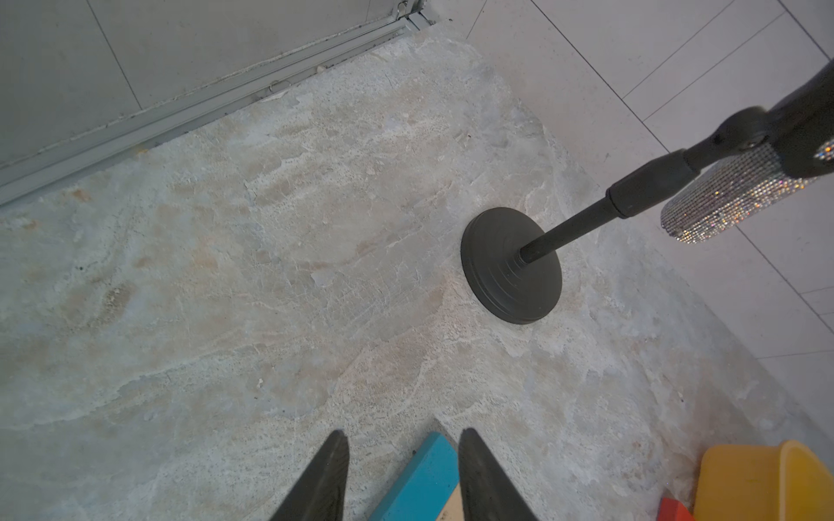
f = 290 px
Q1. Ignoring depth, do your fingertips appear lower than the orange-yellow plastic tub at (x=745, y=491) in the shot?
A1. No.

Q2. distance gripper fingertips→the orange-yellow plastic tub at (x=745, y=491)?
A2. 35.9 cm.

